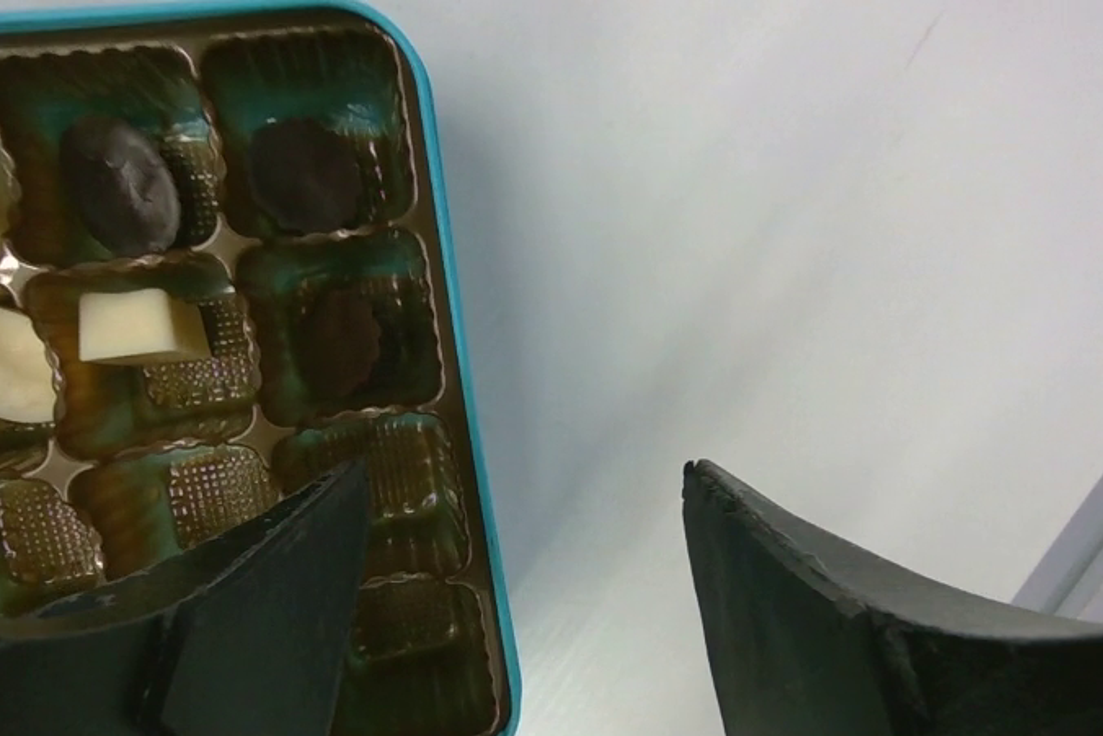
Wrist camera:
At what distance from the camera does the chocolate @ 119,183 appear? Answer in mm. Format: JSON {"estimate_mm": 165}
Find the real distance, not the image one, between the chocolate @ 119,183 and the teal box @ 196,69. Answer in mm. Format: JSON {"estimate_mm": 38}
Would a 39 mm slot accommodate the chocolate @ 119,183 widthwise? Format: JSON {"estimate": true}
